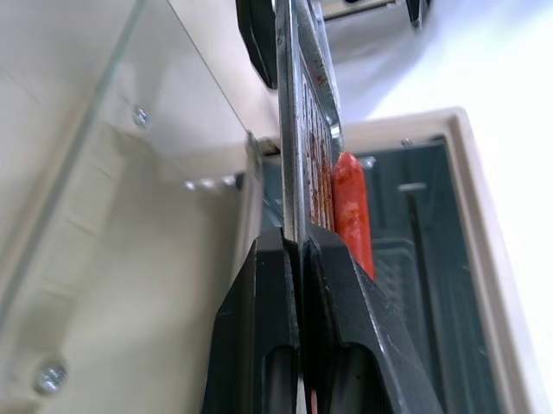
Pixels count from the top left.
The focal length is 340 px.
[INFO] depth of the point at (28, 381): 136 millimeters
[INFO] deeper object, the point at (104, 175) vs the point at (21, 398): the point at (104, 175)
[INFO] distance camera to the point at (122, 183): 205 millimeters
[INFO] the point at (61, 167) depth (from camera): 167 millimeters
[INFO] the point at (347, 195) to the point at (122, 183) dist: 133 millimeters
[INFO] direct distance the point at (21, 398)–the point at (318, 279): 140 millimeters
